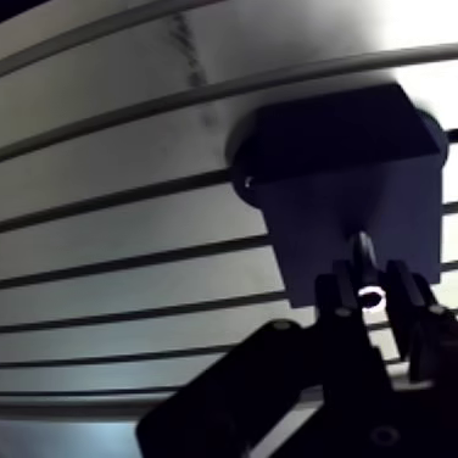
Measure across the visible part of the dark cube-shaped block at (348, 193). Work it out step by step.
Actual size ≈ 7.5 cm
Endpoints: (259, 210), (441, 177)
Apparent size = sqrt((441 - 259)^2 + (210 - 177)^2) = 185 px
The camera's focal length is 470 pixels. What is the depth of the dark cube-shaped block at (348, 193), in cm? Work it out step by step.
Depth = focal length * actual size / apparent size = 470 * 7.5 / 185 = 19.1 cm
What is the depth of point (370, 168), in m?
0.177
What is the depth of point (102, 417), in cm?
41.4
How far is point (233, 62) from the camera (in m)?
0.219
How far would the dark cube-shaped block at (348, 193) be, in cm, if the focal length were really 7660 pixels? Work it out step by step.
Depth = focal length * actual size / apparent size = 7660 * 7.5 / 185 = 310.5 cm
